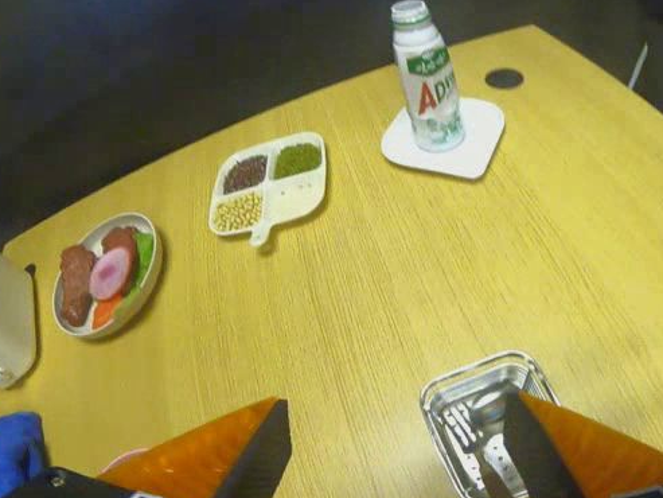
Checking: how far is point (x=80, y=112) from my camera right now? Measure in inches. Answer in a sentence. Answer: Seen from the camera, point (x=80, y=112) lies at a depth of 23.2 inches.
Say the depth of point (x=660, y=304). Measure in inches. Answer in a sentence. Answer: Seen from the camera, point (x=660, y=304) lies at a depth of 11.9 inches.
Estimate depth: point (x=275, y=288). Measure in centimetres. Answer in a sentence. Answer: The z-distance from the camera to point (x=275, y=288) is 45.7 centimetres.
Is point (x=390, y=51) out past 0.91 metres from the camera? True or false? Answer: False.
